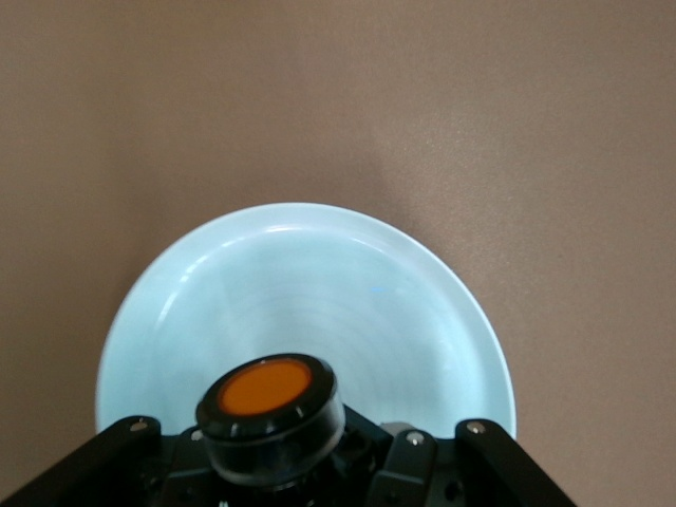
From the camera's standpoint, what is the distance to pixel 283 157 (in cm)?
19.9

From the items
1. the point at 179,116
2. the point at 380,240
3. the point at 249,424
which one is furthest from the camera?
the point at 179,116

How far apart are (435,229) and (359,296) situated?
4.7 cm

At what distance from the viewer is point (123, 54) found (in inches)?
8.23

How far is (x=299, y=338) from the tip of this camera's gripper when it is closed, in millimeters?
35

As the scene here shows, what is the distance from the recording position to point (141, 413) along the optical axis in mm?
194

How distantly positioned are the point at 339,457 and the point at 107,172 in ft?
0.616

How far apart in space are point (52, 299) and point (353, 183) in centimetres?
17.0

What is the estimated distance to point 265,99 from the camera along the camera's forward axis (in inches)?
7.86

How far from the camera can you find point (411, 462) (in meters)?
0.103

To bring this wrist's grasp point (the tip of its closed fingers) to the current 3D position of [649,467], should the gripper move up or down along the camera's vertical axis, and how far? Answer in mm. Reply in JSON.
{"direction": "down", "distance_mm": 34}

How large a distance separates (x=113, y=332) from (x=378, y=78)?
0.169 meters

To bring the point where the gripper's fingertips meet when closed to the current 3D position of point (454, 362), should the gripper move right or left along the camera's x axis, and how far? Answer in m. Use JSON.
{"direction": "right", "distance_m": 0.061}

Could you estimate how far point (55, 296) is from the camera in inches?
8.41

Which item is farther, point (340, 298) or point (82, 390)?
point (82, 390)

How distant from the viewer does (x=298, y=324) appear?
191mm

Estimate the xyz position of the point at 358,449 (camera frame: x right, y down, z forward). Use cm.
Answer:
(0.5, 5.2, 10.8)

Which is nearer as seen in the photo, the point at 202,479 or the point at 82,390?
the point at 202,479

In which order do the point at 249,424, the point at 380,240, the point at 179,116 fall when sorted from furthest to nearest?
the point at 179,116 → the point at 380,240 → the point at 249,424

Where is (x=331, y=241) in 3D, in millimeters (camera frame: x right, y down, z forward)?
(-4, -6, 184)

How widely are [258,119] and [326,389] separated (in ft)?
0.487

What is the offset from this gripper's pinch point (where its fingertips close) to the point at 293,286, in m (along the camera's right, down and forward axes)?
(-0.011, -0.045, 0.026)

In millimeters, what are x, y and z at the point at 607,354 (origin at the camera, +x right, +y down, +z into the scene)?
(119, 44, 181)

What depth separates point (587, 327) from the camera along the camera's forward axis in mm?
182

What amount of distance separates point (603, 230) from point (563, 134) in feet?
0.153

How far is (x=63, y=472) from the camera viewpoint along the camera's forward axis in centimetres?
8.9

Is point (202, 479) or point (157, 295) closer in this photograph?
point (202, 479)
